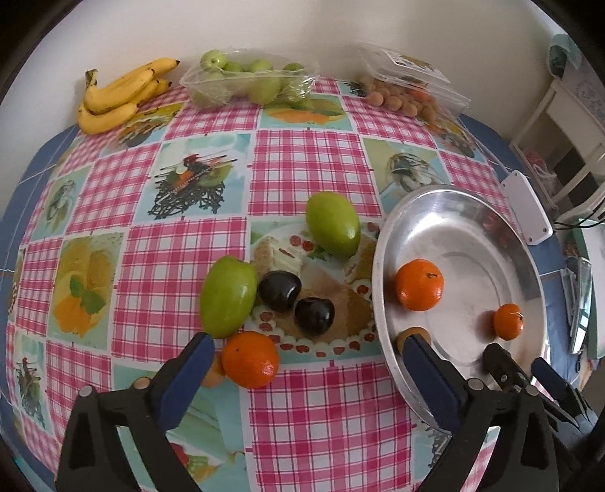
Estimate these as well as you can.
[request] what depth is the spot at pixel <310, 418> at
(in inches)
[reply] 5.5
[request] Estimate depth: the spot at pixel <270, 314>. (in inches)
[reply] 6.6
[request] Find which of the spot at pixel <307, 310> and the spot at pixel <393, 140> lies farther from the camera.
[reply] spot at pixel <393, 140>
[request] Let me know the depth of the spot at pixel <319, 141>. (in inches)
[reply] 9.4
